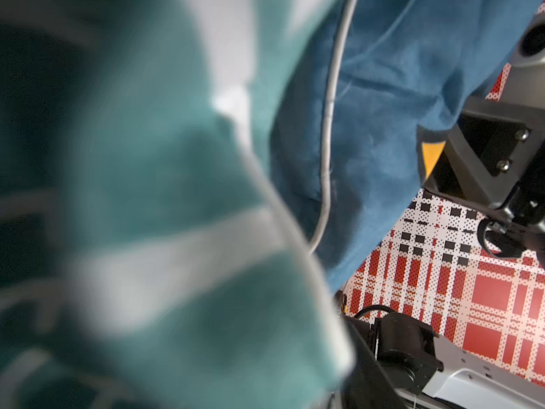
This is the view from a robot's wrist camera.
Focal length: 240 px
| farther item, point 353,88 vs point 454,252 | point 454,252 |
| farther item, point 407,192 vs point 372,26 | point 407,192 |
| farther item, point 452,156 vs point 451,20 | point 452,156 |
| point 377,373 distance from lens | 6.5 cm |
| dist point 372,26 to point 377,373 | 9.6 cm |
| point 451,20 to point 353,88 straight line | 3.9 cm |
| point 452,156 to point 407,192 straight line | 7.2 cm |
